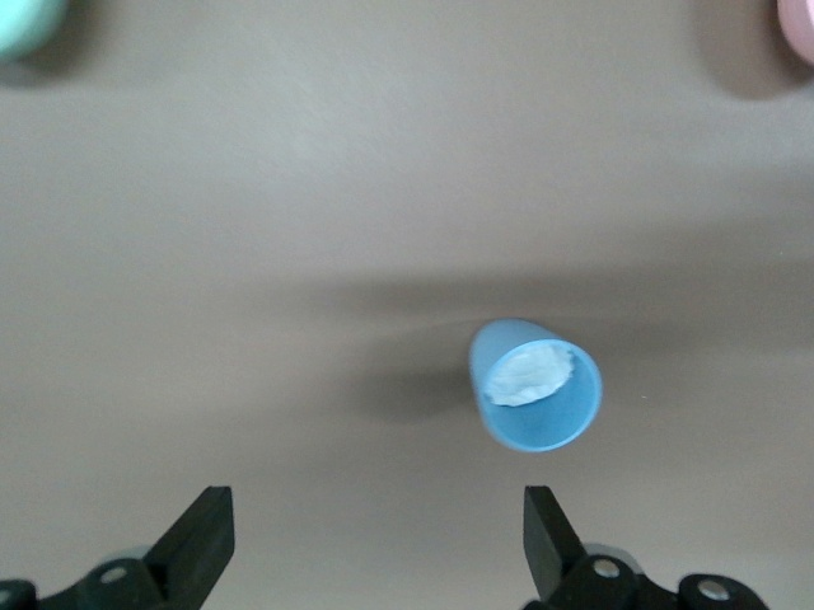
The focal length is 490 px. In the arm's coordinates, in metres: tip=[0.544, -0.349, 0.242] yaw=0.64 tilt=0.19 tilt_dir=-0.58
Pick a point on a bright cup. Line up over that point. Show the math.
Bright cup: at (547, 425)
Spot straight below the gripper: (377, 305)
Gap right in the picture ≈ 0.119 m
Gap up in the picture ≈ -0.073 m
Picture right, in the arm's axes = (cos(yaw), sin(yaw)) = (cos(0.64), sin(0.64)) = (0.802, 0.597)
Picture up, in the arm's axes = (-sin(yaw), cos(yaw)) = (-0.597, 0.802)
Move = gap right × picture right + gap up × picture up = 0.119 × (0.802, 0.597) + (-0.073) × (-0.597, 0.802) = (0.139, 0.012) m
Target = tip + move = (0.544, -0.349) + (0.139, 0.012) = (0.683, -0.337) m
Length of the move = √(0.139² + 0.012²) = 0.140 m
Lined up already (within 0.02 m)? 0.140 ≥ 0.02, so no
